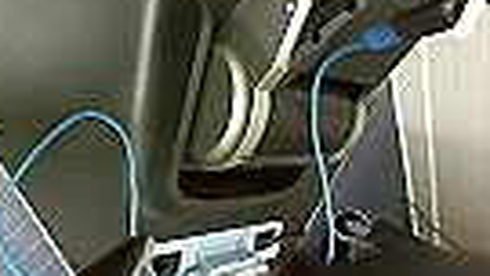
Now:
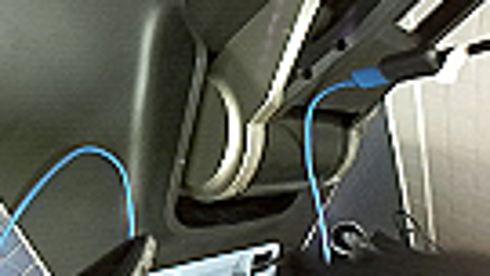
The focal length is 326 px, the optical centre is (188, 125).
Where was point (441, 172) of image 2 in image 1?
[446, 161]
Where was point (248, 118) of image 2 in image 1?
[255, 82]
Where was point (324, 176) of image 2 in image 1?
[331, 150]
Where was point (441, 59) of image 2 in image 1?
[458, 10]
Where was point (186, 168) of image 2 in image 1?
[190, 139]
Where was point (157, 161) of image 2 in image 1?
[161, 131]
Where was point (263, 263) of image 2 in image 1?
[266, 241]
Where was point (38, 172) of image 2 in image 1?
[38, 136]
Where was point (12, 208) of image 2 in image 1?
[12, 170]
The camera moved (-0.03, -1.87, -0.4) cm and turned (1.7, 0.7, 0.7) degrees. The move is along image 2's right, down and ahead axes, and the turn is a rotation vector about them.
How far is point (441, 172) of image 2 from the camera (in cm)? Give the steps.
Match in image 1: (446, 161)
Lens distortion: small
Without the rotation = (446, 161) rotated by (-1.7, -0.7, -0.7) degrees = (441, 167)
Shift in y = 167 - 172 = -5 px, too small to triangulate
Estimated depth ~ 131.9 cm
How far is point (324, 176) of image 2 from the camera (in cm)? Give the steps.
Match in image 1: (331, 150)
Lens distortion: small
Without the rotation = (331, 150) rotated by (-1.7, -0.7, -0.7) degrees = (327, 158)
Shift in y = 158 - 176 = -18 px
Pixels from centre = 158 - 125 = 33 px
Depth = (focal length * move down - pixels from centre * move ahead) / shift = (326 * (-1.87) - 33 * (-0.4)) / (-18) = (-609.62 - (-13.2)) / (-18) = -596.42 / (-18) = 33.1 cm
